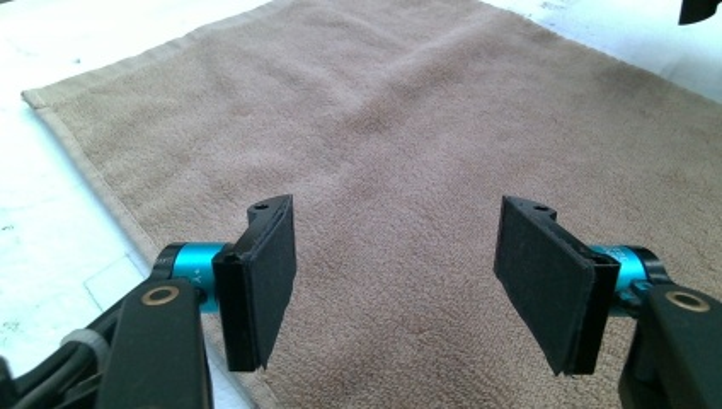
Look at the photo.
Prompt: How far away from the viewer does the surface at <605, 79> sit, in centimeters?
Response: 28.3cm.

Prompt: How far away from the viewer does the surface at <504, 304> sit, in centimeters?
Response: 16.8cm.

Prompt: How far away from the viewer does the surface at <446, 372> sit, in centimeters?
Response: 14.7cm.

Prompt: How far away from the viewer does the surface at <108, 278> sit, in centimeters?
Response: 16.2cm.

Prompt: How far away from the viewer does the surface at <360, 99> sit, in centimeters?
Response: 25.5cm.

Prompt: How far away from the viewer does the surface at <336, 258> sit, in centimeters?
Response: 17.6cm.

Prompt: Judging from the image, how far is the surface at <336, 258> from the surface at <504, 304>, in centimeters?
Response: 8.0cm.

